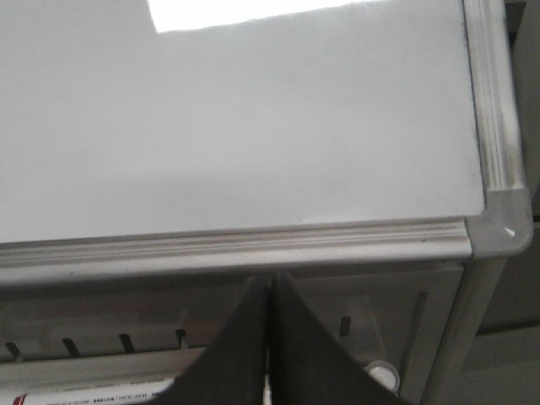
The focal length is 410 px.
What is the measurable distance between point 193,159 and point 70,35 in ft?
0.281

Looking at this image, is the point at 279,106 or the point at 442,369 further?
the point at 442,369

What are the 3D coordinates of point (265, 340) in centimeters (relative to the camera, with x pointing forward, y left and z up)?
(8.3, 0.2, -2.9)

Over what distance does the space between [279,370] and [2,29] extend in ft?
0.698

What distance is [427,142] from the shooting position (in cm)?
19.7

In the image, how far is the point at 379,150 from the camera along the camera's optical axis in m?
0.196

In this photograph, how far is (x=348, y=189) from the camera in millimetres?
194

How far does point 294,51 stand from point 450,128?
0.272 ft

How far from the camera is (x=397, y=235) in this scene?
191mm

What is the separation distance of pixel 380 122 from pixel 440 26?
0.057 m

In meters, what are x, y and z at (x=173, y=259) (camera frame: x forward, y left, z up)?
(0.190, 0.046, -0.030)

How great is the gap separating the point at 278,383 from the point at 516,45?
20.0 centimetres

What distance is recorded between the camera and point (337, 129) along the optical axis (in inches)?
7.77

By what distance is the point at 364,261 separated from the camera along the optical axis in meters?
0.189

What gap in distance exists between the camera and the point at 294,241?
19.1 cm

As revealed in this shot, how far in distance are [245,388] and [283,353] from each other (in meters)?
0.013

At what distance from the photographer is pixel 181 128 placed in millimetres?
197

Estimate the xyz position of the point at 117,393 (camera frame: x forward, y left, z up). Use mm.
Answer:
(300, 112, -144)

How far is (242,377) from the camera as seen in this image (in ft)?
0.220
